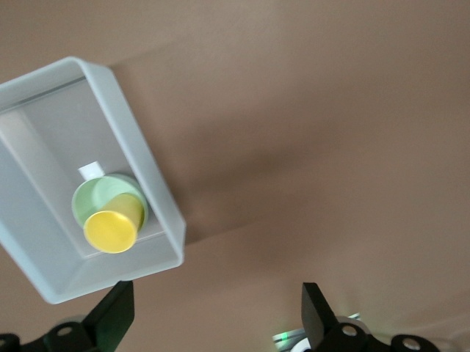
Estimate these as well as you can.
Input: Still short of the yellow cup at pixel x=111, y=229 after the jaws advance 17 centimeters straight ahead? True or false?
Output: True.
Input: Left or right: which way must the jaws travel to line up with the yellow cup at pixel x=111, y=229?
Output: left
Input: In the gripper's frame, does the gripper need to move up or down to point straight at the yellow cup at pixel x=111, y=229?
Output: Down.
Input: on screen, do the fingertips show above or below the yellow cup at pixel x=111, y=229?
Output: Below.
